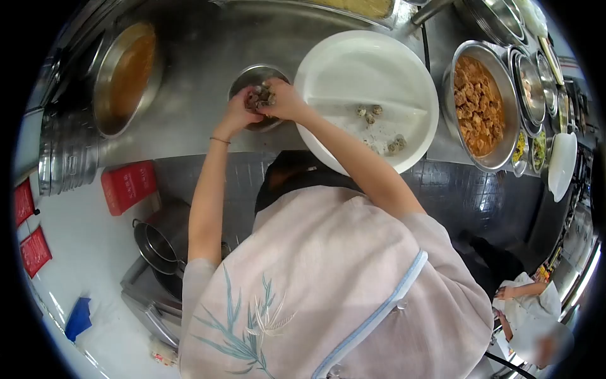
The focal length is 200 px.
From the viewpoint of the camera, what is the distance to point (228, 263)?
199mm

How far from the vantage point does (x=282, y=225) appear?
0.264 m

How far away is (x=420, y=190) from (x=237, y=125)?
154.9cm

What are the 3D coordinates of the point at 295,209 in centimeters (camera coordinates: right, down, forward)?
(-2.3, 2.8, 28.4)

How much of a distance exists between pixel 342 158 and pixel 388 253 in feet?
0.642

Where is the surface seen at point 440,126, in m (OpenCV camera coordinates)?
(0.400, -0.193, 0.477)

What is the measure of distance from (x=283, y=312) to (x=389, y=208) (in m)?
0.221

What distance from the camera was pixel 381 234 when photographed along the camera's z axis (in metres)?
0.203

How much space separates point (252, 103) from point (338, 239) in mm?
370

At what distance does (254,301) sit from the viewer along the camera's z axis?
18.1 cm

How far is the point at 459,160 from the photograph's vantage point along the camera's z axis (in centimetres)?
52.0

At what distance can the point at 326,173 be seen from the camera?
1.652ft

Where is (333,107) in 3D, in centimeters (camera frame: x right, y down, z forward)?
(5.8, -21.4, 47.6)

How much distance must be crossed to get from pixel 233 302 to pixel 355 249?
15.2 centimetres

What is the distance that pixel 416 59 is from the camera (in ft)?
1.213

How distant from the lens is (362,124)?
48.6cm

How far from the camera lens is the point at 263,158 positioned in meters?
1.311

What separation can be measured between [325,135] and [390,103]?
270mm
